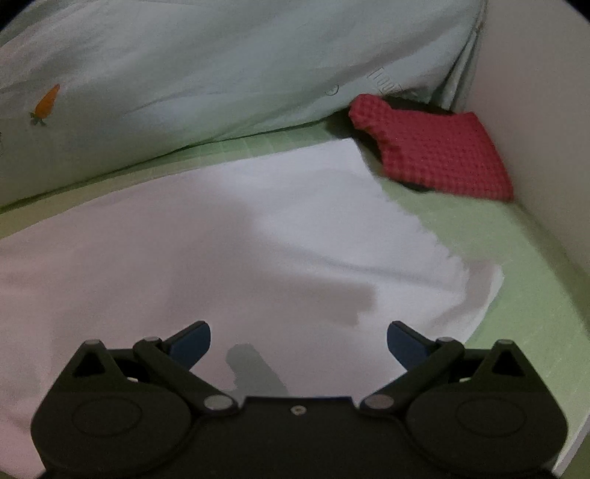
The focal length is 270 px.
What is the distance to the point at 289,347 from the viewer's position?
184 millimetres

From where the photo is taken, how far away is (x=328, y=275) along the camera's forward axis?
234 millimetres

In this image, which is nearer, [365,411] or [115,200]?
[365,411]

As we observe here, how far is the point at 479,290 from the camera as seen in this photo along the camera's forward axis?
0.765 feet

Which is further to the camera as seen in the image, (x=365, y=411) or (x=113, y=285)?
(x=113, y=285)

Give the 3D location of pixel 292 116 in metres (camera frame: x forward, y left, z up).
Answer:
(0.408, 0.013, 0.230)

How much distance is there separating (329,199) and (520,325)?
0.835ft

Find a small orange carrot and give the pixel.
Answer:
(46, 103)

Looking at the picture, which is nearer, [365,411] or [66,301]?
[365,411]

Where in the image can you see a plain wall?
(546, 121)

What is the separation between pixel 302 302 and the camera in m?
0.212

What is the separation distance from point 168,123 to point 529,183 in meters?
0.577

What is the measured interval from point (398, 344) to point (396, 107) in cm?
46.0

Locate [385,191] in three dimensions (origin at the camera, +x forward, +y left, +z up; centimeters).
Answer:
(33.5, -11.0, 8.4)

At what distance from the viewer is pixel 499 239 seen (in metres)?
0.296

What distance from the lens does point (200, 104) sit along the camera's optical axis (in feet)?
1.003

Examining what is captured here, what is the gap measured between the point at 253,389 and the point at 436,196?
1.089 feet

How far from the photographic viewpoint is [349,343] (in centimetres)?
19.0

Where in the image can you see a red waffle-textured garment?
(435,151)

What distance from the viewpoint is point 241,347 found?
0.592ft
